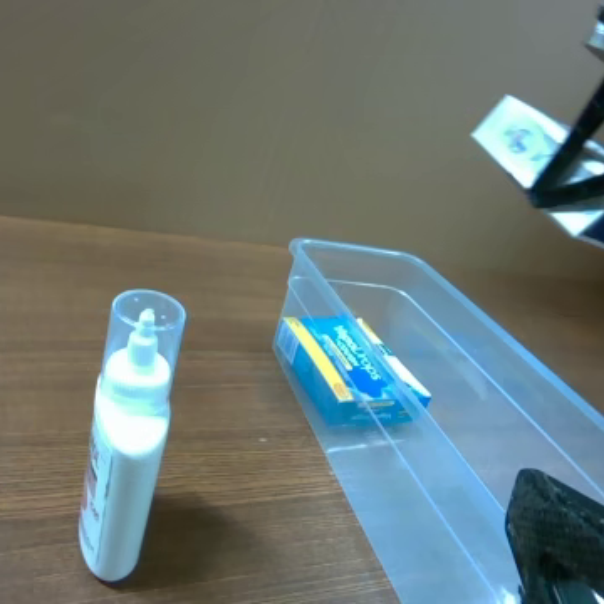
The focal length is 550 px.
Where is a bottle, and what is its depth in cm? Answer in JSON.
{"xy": [131, 421], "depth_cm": 21.4}
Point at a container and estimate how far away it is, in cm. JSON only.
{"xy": [425, 470], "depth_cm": 27.1}
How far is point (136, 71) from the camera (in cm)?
53.0
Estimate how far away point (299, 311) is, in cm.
41.5
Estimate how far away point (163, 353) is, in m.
0.22
